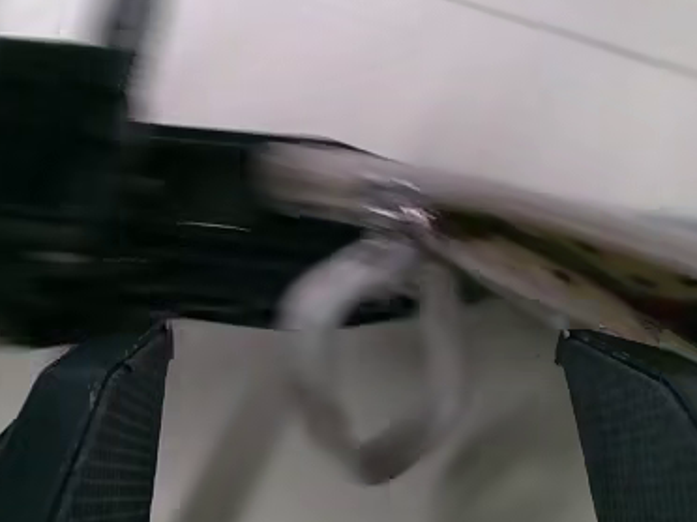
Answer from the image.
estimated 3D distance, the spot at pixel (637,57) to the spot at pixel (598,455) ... 225 mm.
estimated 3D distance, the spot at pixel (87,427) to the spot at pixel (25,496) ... 9 mm.
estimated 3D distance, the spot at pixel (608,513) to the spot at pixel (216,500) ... 88 mm.
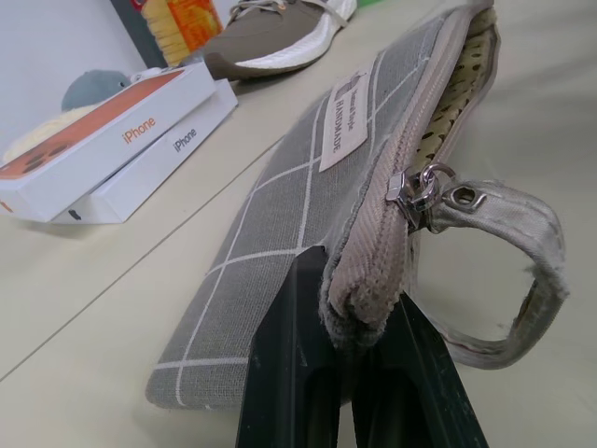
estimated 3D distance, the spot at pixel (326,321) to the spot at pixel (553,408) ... 68 mm.
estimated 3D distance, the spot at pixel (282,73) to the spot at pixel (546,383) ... 389 mm.
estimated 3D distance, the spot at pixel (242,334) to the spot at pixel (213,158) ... 207 mm.
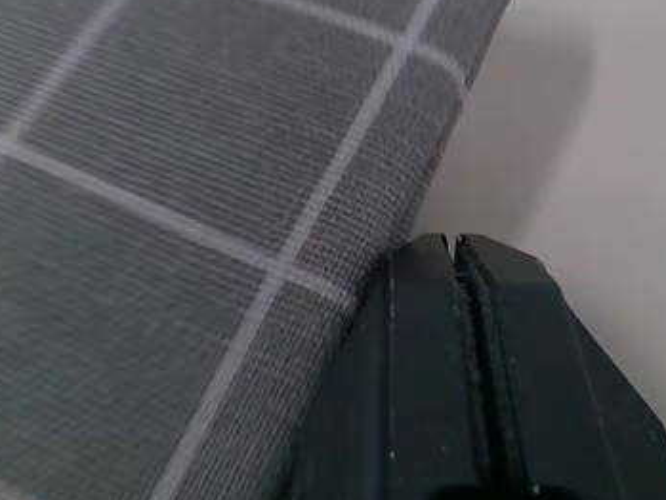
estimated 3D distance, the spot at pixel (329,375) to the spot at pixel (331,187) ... 27 mm.
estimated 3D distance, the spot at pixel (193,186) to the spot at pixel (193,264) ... 10 mm.
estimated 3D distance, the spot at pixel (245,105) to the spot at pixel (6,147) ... 31 mm.
